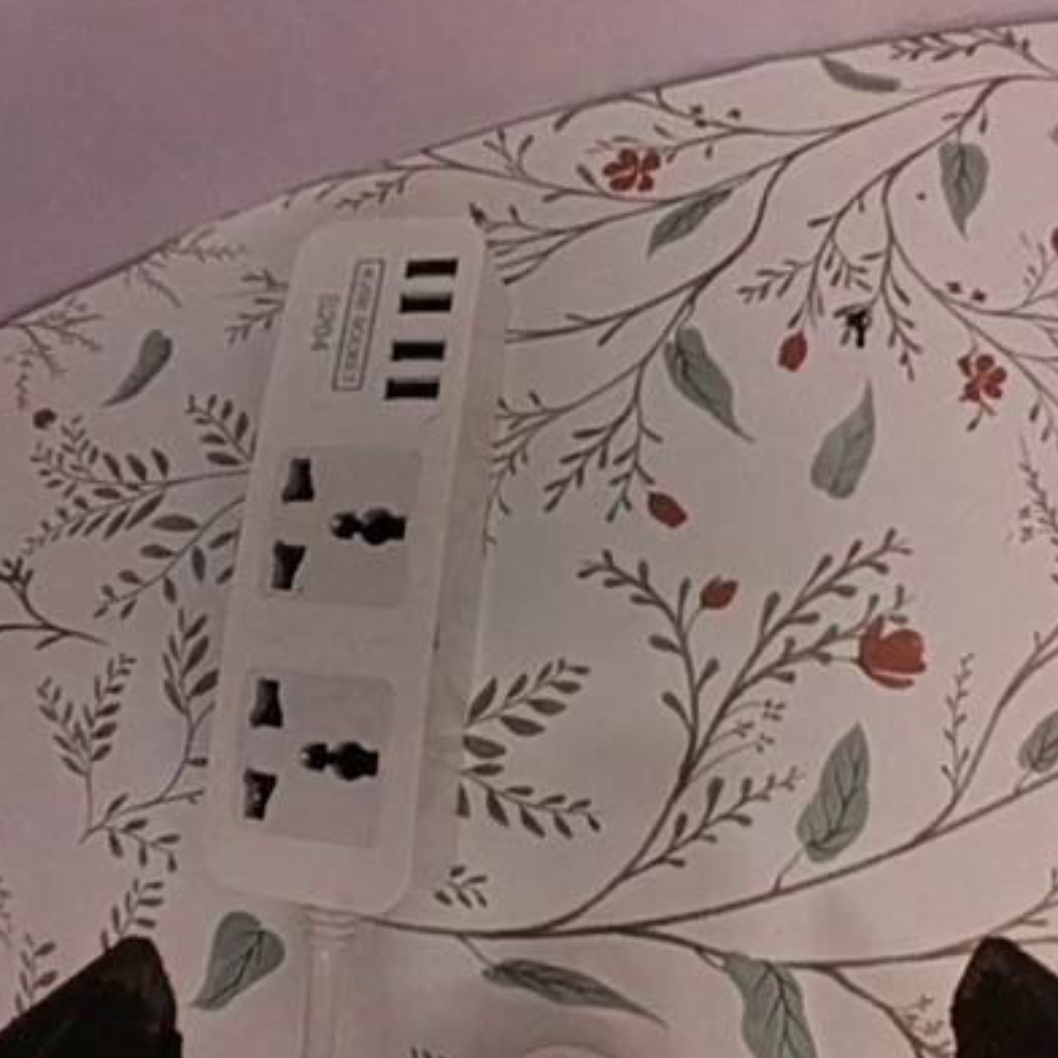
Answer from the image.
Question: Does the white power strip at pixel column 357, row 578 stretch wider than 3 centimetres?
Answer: yes

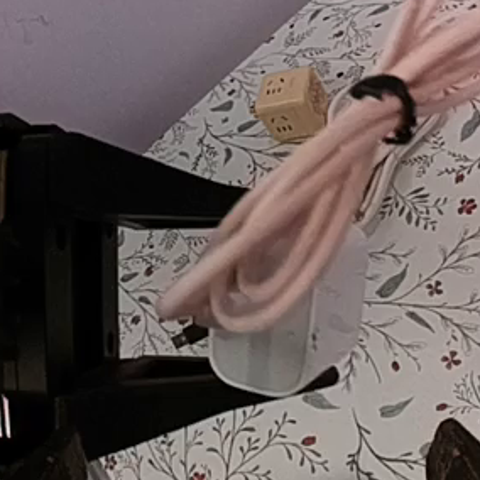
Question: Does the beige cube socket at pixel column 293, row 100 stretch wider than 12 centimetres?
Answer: no

